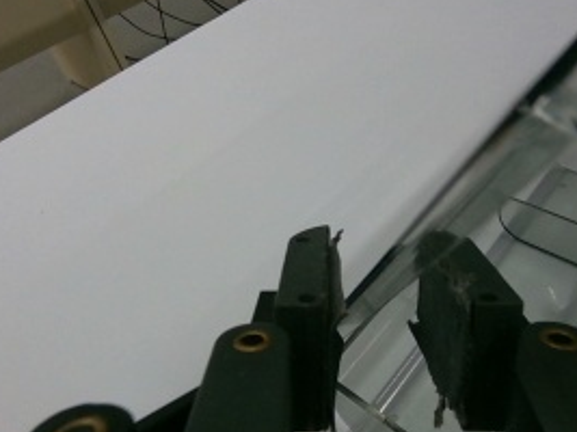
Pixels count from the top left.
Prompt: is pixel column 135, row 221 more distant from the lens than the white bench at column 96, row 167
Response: No.

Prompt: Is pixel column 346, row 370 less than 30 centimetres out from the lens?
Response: Yes.

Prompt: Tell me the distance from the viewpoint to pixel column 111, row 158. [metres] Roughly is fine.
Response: 0.35

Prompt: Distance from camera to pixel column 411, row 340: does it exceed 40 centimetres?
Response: No.

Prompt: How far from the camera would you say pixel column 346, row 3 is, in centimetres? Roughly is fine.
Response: 48

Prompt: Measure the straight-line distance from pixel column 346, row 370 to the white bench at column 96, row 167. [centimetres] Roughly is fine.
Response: 24

